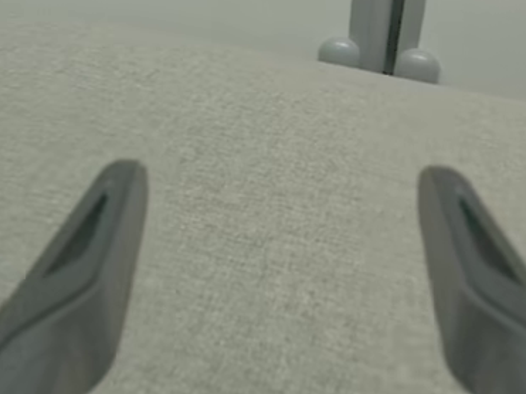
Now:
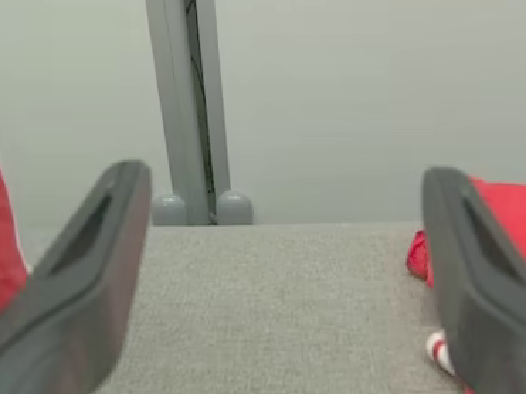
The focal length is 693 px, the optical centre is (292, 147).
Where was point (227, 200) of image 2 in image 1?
[410, 59]
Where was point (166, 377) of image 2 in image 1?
[369, 286]
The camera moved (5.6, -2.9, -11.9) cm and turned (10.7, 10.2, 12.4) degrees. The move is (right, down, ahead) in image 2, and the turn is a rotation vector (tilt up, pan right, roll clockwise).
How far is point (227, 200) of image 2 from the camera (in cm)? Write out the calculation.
Match in image 1: (410, 59)
Lens distortion: small
With the camera's turn undone = (410, 59) rotated by (-10.7, -10.2, -12.4) degrees = (278, 179)
Shift in x = 278 - 227 = 51 px
Pixels from centre = 278 - 292 = -14 px
Depth = (focal length × move right - pixels from centre × move ahead) / shift = (693 × 5.6 - (-14) × (-11.9)) / 51 = (3880.8 - 166.6) / 51 = 3714.2 / 51 = 72.8 cm
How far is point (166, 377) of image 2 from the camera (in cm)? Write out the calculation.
Match in image 1: (369, 286)
Lens distortion: small
With the camera's turn undone = (369, 286) rotated by (-10.7, -10.2, -12.4) degrees = (291, 417)
Shift in x = 291 - 166 = 125 px
Pixels from centre = 291 - 292 = -1 px
Depth = (focal length × move right - pixels from centre × move ahead) / shift = (693 × 5.6 - (-1) × (-11.9)) / 125 = (3880.8 - 11.9) / 125 = 3868.9 / 125 = 31.0 cm
